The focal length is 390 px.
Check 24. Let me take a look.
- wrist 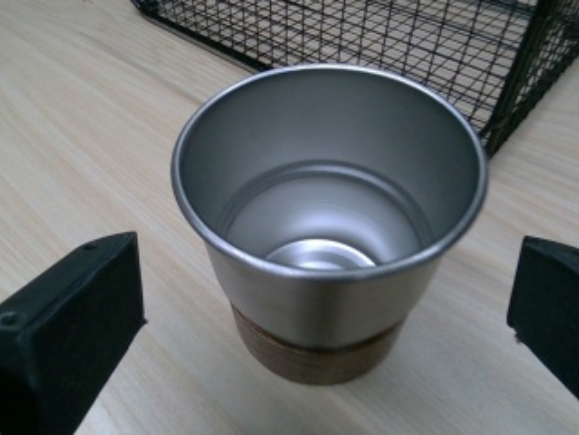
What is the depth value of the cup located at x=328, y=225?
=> 6.6 inches.
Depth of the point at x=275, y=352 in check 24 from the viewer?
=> 5.0 inches.
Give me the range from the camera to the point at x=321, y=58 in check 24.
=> 11.3 inches.
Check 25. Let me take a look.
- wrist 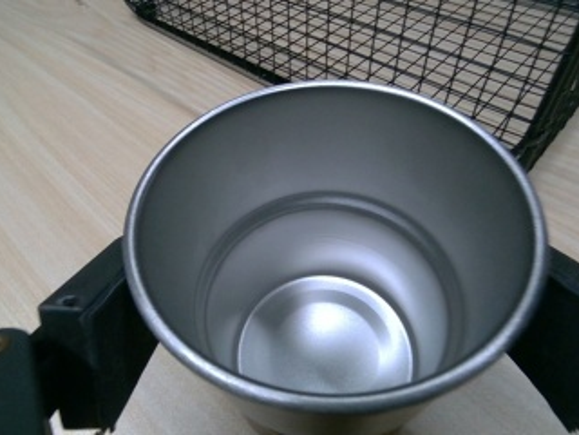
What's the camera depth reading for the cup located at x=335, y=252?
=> 4.5 inches.
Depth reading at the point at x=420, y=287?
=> 3.9 inches.
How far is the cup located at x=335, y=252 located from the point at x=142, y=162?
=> 5.5 inches.
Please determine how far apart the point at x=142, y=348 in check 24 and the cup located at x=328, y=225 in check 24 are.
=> 3.5 inches.
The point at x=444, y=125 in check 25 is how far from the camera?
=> 3.2 inches.
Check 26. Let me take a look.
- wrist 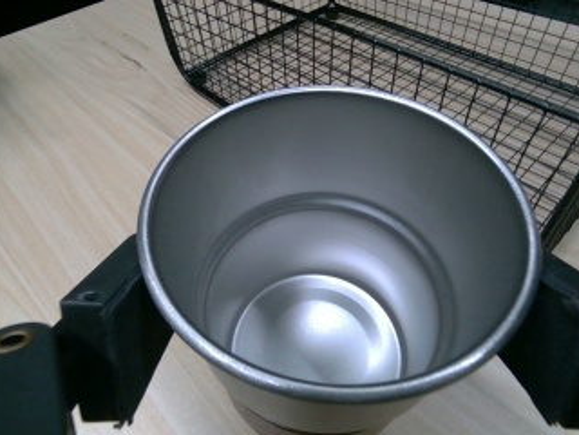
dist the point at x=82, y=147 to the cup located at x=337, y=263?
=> 10.7 inches.
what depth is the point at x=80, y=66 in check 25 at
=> 11.1 inches.
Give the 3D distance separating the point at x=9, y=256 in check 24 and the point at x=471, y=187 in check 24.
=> 7.8 inches.
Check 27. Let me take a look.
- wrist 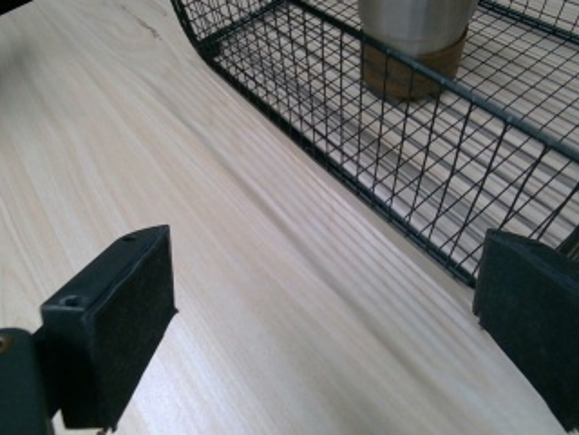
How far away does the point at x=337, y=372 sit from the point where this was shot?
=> 7.4 inches.
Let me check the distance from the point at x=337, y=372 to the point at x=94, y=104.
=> 11.5 inches.
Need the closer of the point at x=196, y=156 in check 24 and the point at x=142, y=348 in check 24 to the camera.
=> The point at x=196, y=156 in check 24.
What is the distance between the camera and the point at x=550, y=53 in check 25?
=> 9.9 inches.
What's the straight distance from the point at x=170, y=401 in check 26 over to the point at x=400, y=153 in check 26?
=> 6.2 inches.
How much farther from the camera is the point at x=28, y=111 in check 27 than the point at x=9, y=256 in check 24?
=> 6.2 inches.
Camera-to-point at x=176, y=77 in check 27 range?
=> 13.3 inches.
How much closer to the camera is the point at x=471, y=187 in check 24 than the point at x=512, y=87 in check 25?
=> 5.3 inches.
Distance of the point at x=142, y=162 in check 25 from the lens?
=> 8.3 inches.
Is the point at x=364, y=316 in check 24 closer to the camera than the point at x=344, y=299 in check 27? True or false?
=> True.
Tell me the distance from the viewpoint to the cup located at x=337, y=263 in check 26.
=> 4.8 inches.
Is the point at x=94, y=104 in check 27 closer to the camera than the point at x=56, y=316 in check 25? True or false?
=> False.
